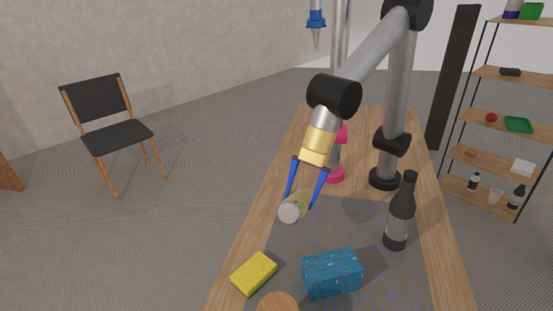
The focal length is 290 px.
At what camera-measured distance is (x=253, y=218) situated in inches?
34.92

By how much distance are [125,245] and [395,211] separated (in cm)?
182.5

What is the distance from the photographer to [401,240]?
2.412 feet

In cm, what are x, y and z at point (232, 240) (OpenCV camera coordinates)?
(-28.5, 55.5, 191.3)

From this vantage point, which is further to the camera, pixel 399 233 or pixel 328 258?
pixel 399 233

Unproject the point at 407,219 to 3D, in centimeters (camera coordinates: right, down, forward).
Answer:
(31.0, 15.2, 69.5)

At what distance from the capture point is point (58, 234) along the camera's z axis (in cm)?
203.6

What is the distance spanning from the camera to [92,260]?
183.2 cm

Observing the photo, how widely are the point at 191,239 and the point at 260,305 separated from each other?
5.017ft

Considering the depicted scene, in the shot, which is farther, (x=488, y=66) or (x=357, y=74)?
(x=488, y=66)

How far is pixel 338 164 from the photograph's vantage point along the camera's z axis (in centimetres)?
98.5

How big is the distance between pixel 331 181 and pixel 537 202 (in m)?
1.983

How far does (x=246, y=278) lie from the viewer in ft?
2.249

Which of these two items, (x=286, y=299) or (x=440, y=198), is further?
(x=440, y=198)

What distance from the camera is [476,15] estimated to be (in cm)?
205.7

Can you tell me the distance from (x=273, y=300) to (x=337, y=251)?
208 mm

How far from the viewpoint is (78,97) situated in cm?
216.5
